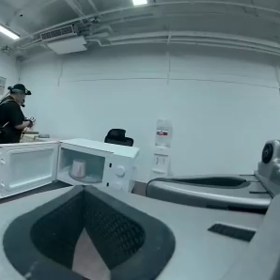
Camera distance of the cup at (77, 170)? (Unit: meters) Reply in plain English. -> Depth: 0.8 m.
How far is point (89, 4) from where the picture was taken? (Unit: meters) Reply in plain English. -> Maybe 2.0 m.
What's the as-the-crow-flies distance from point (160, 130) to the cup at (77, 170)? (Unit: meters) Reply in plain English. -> Just about 2.1 m.
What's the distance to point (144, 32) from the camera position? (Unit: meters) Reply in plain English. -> 2.3 m from the camera.
